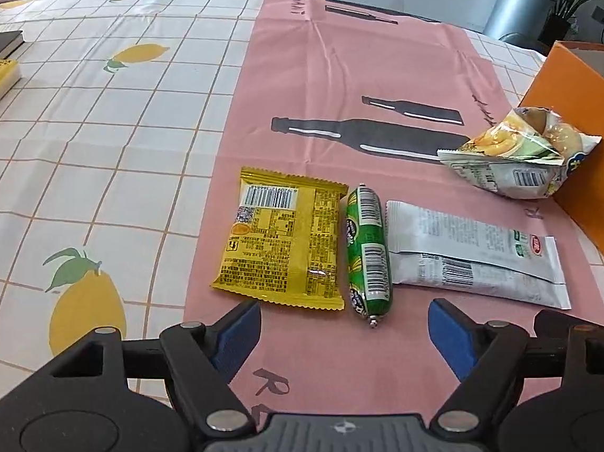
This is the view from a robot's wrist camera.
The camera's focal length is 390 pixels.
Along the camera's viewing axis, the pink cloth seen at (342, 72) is 14.7 inches out.
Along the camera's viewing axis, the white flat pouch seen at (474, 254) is 9.8 inches out.
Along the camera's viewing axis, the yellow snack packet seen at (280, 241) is 8.7 inches out.
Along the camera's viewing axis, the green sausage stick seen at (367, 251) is 8.5 inches out.
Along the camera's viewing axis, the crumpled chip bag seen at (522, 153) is 9.9 inches out.
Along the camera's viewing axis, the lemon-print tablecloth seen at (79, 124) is 10.2 inches out.
